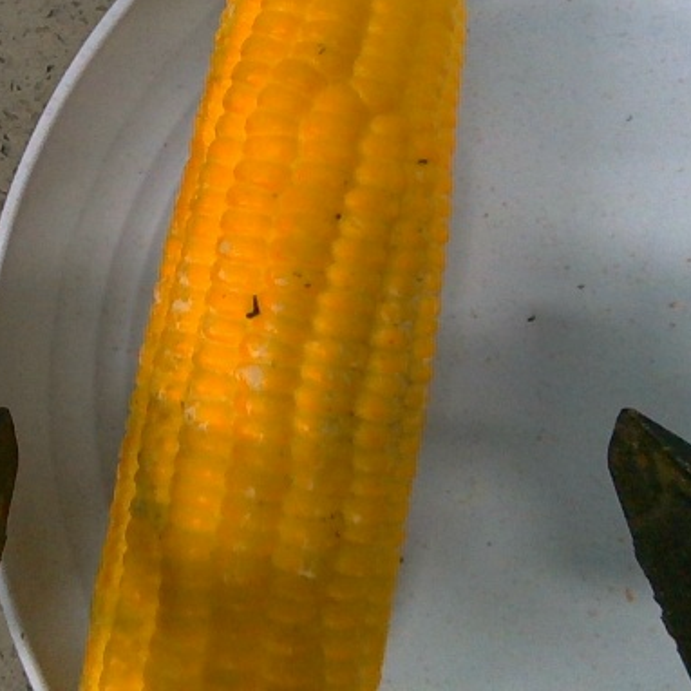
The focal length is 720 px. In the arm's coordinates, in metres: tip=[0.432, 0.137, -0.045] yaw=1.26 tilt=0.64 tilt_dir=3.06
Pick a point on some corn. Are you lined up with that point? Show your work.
Corn: pixel (248, 568)
Spot straight below the gripper: (295, 427)
Offset right in the picture ≈ -0.006 m
Offset up in the picture ≈ -0.019 m
Picture right, in the arm's axes = (cos(yaw), sin(yaw)) = (cos(1.26), sin(1.26)) = (0.306, 0.952)
Picture up, in the arm's axes = (-sin(yaw), cos(yaw)) = (-0.952, 0.306)
Move = offset right · picture right + offset up · picture up = -0.006 · (0.306, 0.952) + (-0.019) · (-0.952, 0.306) = (0.016, -0.012) m
Goal = tip + move = (0.432, 0.137) + (0.016, -0.012) = (0.448, 0.125) m
Distance to move = √(0.016² + (-0.012)²) = 0.02000 m
Lined up (within 0.02 m)? 0.02000 ≥ 0.02, so no
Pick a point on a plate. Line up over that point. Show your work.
Plate: pixel (634, 248)
Spot straight below the gripper: (295, 427)
Offset right in the picture ≈ 0.061 m
Offset up in the picture ≈ 0.030 m
Picture right, in the arm's axes = (cos(yaw), sin(yaw)) = (cos(1.26), sin(1.26)) = (0.306, 0.952)
Picture up, in the arm's axes = (-sin(yaw), cos(yaw)) = (-0.952, 0.306)
Move = offset right · picture right + offset up · picture up = 0.061 · (0.306, 0.952) + 0.030 · (-0.952, 0.306) = (-0.010, 0.067) m
Goal = tip + move = (0.432, 0.137) + (-0.010, 0.067) = (0.422, 0.204) m
Distance to move = √((-0.010)² + 0.067²) = 0.068 m
Lined up before the move (within 0.02 m)? 0.068 ≥ 0.02, so no
